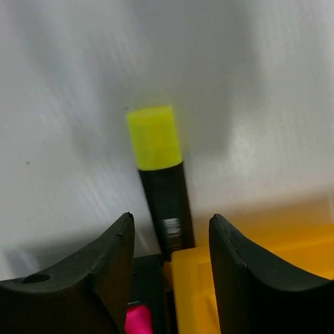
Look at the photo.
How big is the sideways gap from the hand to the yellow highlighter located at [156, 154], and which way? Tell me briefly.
Around 0.9 cm left.
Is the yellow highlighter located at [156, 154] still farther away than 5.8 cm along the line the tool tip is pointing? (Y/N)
N
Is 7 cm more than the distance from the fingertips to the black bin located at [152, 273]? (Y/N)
Y
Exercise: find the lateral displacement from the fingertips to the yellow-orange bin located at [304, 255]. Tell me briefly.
Probably 7.5 cm right.
